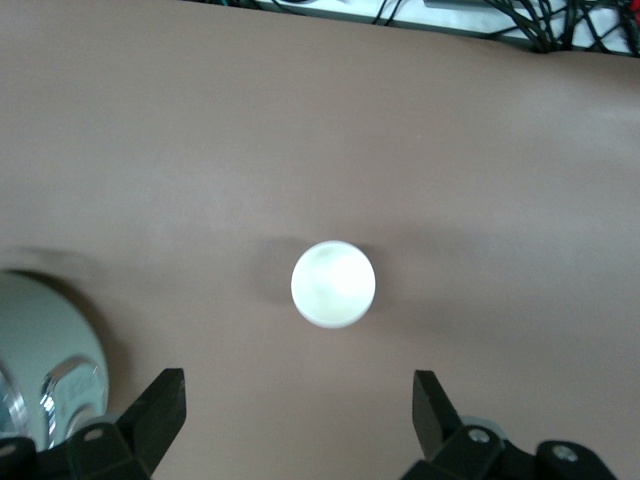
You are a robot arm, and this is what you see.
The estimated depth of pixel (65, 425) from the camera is 34.1 cm.
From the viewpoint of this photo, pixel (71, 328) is 39.0 cm away.
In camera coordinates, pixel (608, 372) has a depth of 44.7 cm.
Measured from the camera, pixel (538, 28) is 38.6 cm away.
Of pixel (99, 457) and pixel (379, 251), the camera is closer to pixel (99, 457).
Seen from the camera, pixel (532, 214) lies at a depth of 43.7 cm.
